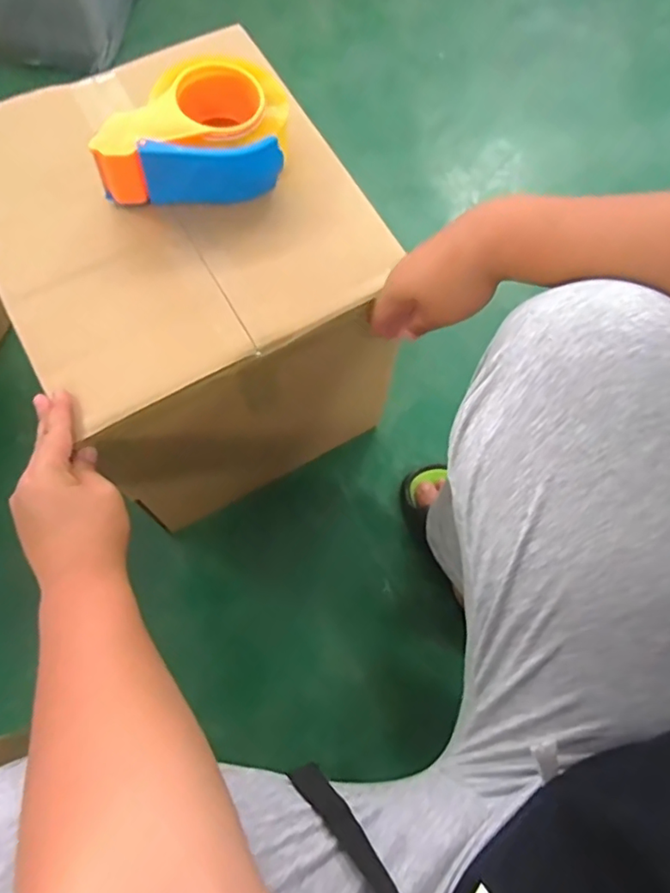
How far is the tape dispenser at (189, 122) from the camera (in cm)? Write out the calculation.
Opposite edges: (88, 144), (284, 144)
Physical span: about 17.2 cm
Span in the image = 284 - 88 = 196 px
Focal length: about 580 px
Depth = focal length * physical span / span in the image = 580 * 17.2 / 196 = 50.9 cm
